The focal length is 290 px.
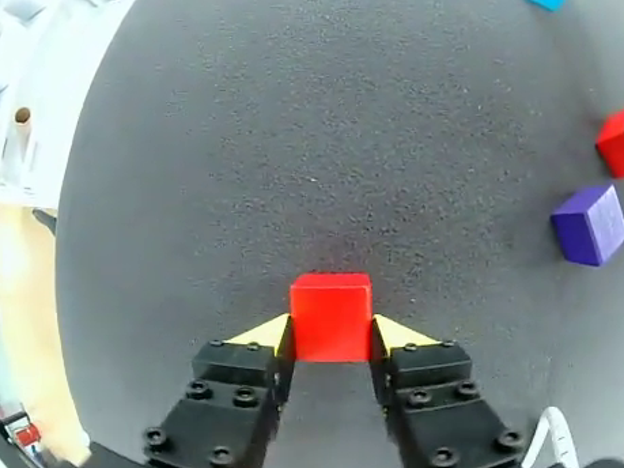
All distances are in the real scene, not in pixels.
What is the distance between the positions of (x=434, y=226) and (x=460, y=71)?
0.09 m

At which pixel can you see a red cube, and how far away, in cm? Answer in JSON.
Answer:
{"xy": [331, 316], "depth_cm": 9.9}

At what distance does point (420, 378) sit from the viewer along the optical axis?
69mm

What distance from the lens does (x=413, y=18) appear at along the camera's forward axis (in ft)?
0.40

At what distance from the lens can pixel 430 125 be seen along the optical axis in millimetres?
122

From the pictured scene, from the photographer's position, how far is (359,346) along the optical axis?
99mm

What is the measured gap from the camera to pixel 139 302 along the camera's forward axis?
0.488 feet

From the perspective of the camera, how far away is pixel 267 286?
13.6 centimetres

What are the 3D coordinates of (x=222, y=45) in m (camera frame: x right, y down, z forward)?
(-0.056, -0.111, 0.138)

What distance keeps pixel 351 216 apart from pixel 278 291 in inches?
1.95

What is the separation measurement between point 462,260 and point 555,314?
7.4cm

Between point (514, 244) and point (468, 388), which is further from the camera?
point (514, 244)

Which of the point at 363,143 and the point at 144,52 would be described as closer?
the point at 363,143

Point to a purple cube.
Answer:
(589, 225)

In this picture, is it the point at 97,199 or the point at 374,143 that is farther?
the point at 97,199

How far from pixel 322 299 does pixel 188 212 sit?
0.289 ft

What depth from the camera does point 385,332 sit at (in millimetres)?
92

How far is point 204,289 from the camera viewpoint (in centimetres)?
14.1

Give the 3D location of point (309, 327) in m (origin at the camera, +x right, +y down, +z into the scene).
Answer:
(-0.001, 0.034, 0.100)
